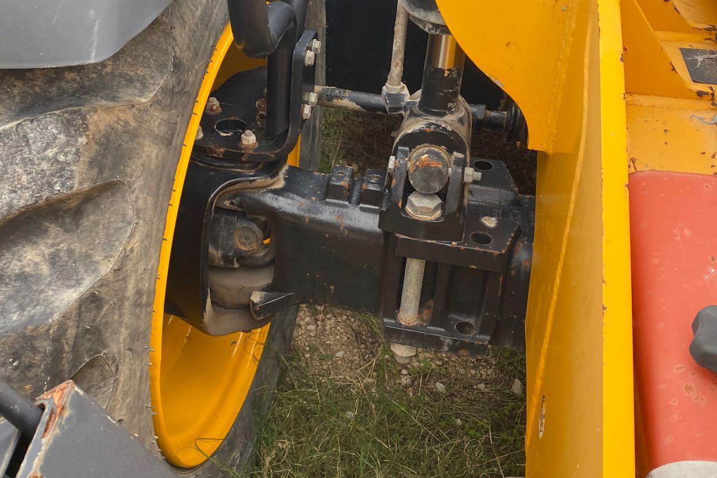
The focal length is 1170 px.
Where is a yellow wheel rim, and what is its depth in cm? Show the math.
Position in the image: (180, 345)
Edge pixels: (193, 465), (226, 30)
Size in pixels = √((226 - 193)² + (465 - 30)²) = 436 px
Actual size ≈ 59.0 cm
Distance from the camera = focal length × actual size / size in pixels = 1170 × 59.0 / 436 = 158.3 cm
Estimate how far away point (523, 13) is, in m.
1.31
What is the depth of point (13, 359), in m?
1.05
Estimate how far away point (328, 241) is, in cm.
143.4
